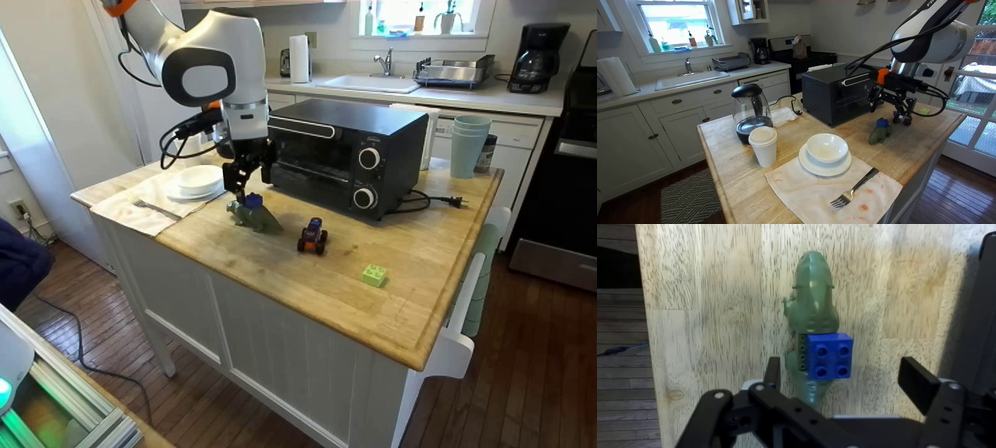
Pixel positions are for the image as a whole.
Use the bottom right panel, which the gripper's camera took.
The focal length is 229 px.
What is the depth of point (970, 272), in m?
0.248
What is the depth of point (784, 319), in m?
0.232
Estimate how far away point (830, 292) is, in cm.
18.3
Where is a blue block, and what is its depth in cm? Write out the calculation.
Pixel: (830, 358)
Edges: (827, 333), (827, 379)
Span in pixels = 379 - 333 = 46 px
Physical span ≈ 3.5 cm
Distance = focal length × physical span / span in pixels = 229 × 3.5 / 46 = 17.4 cm
